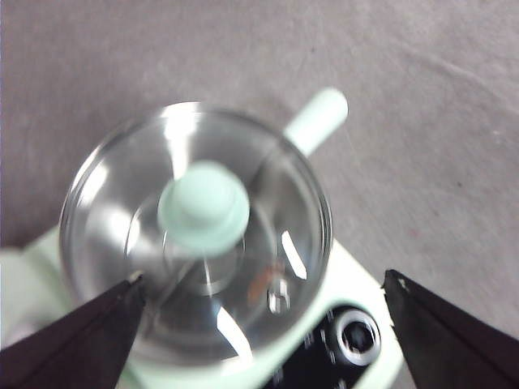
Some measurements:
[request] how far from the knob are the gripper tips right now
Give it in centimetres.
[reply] 6.9cm.
